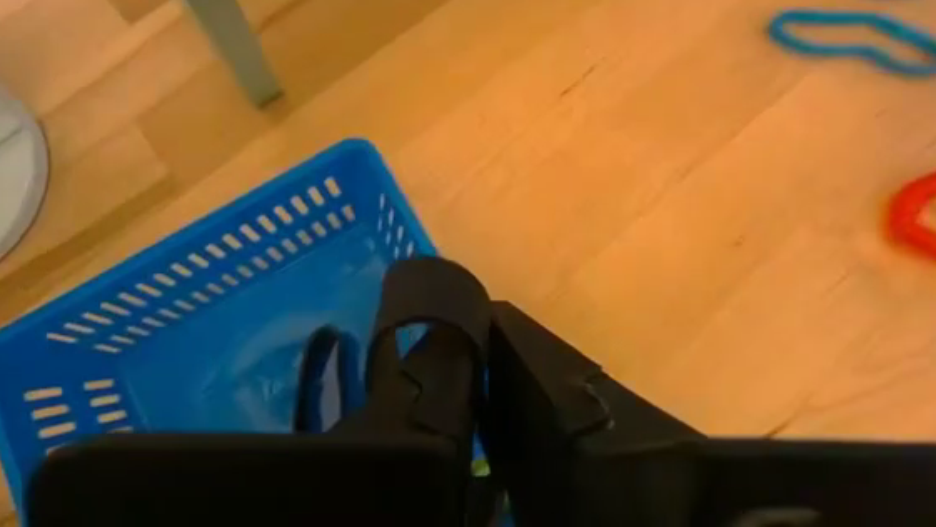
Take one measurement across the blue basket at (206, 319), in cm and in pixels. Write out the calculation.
Actual size ≈ 15.3 cm
Edge pixels: (2, 462), (425, 232)
Apparent size = √((425 - 2)² + (462 - 232)²) = 481 px
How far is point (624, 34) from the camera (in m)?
0.261
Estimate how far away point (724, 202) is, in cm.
24.0
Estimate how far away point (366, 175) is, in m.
0.197
